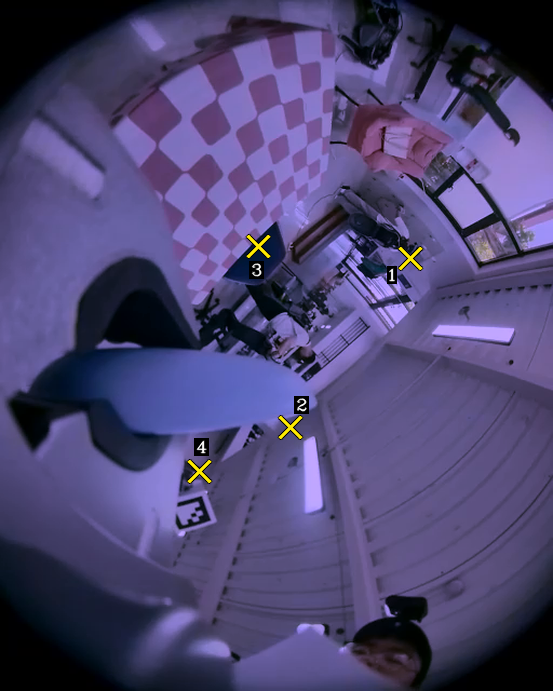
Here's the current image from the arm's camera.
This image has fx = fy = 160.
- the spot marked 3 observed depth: 2.6 feet
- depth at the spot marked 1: 7.9 feet
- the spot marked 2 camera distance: 12.3 feet
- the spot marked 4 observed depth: 0.8 feet
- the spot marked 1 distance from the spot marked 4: 13.4 feet
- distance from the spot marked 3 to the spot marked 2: 12.5 feet
